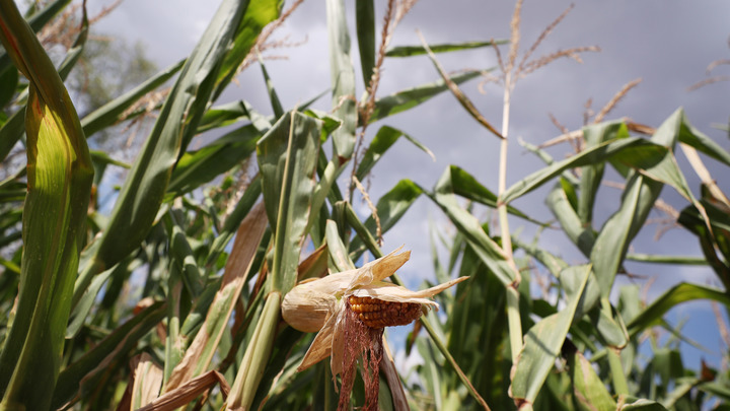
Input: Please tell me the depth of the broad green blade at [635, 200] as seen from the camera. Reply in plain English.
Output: That's 106.3 centimeters.
